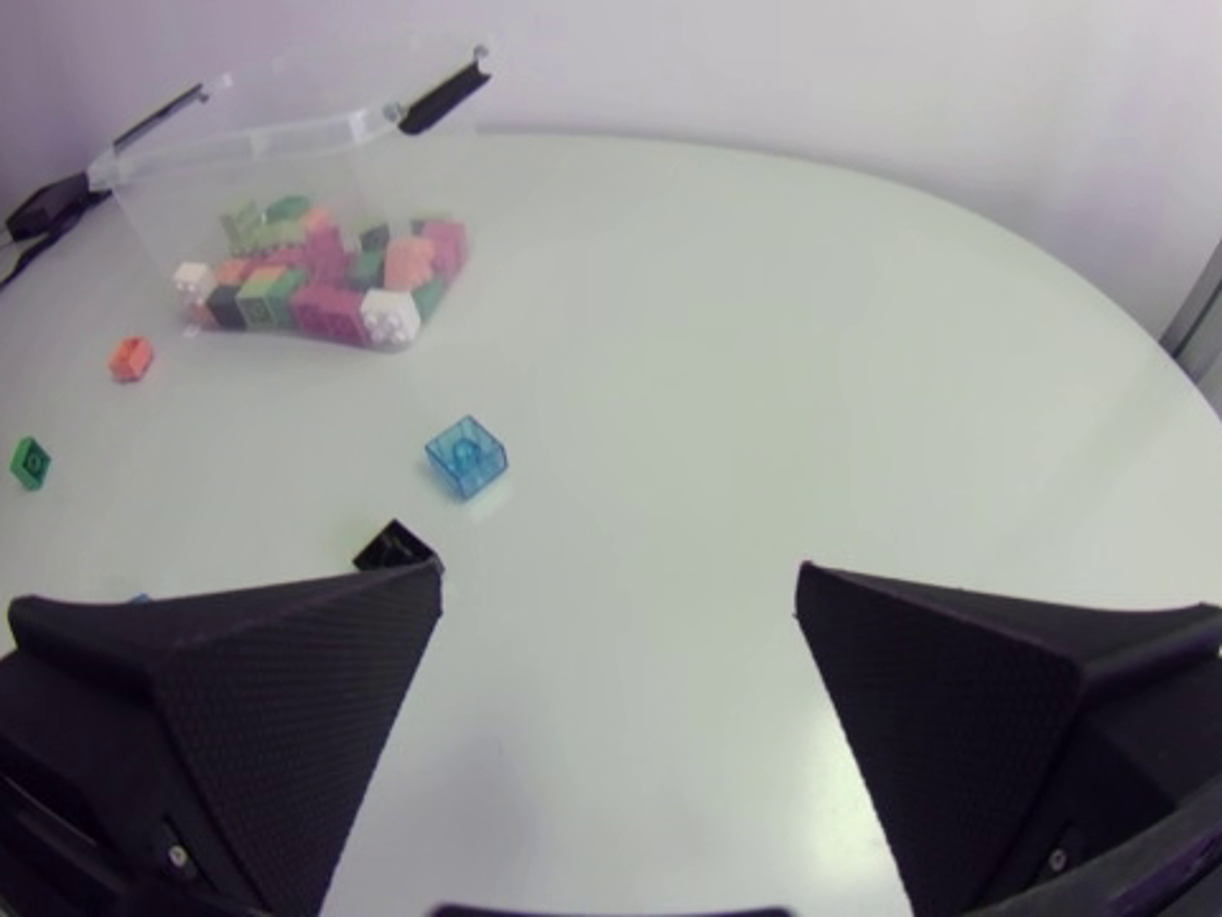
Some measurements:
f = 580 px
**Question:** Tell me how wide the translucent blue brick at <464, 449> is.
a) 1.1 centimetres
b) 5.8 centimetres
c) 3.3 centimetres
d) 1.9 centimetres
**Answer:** c

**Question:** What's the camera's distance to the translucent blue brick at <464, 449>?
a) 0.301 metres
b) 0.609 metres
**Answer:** a

